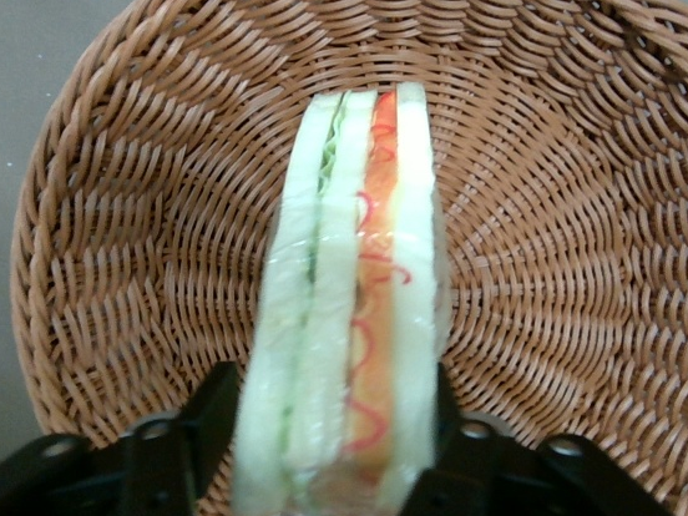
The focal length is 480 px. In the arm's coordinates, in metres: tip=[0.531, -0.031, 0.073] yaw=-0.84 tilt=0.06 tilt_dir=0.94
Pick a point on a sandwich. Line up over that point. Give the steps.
Sandwich: pixel (354, 298)
Going straight down, the gripper lands at: (332, 383)
Gap right in the picture ≈ 0.009 m
Gap up in the picture ≈ 0.037 m
Picture right, in the arm's axes = (cos(yaw), sin(yaw)) = (cos(-0.84), sin(-0.84)) = (0.667, -0.745)
Picture up, in the arm's axes = (-sin(yaw), cos(yaw)) = (0.745, 0.667)
Move = gap right × picture right + gap up × picture up = 0.009 × (0.667, -0.745) + 0.037 × (0.745, 0.667) = (0.034, 0.018) m
New position = tip + move = (0.531, -0.031) + (0.034, 0.018) = (0.565, -0.013) m
Distance to move = √(0.034² + 0.018²) = 0.038 m
Lined up before moving (within 0.02 m)? 0.038 ≥ 0.02, so no
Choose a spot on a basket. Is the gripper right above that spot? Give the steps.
Basket: pixel (590, 172)
Going straight down, the gripper lands at: (332, 383)
Gap right in the picture ≈ 0.110 m
Gap up in the picture ≈ 0.070 m
Picture right, in the arm's axes = (cos(yaw), sin(yaw)) = (cos(-0.84), sin(-0.84)) = (0.667, -0.745)
Picture up, in the arm's axes = (-sin(yaw), cos(yaw)) = (0.745, 0.667)
Move = gap right × picture right + gap up × picture up = 0.110 × (0.667, -0.745) + 0.070 × (0.745, 0.667) = (0.126, -0.035) m
New position = tip + move = (0.531, -0.031) + (0.126, -0.035) = (0.657, -0.066) m
Distance to move = √(0.126² + (-0.035)²) = 0.131 m
Lined up (within 0.02 m)? 0.131 ≥ 0.02, so no
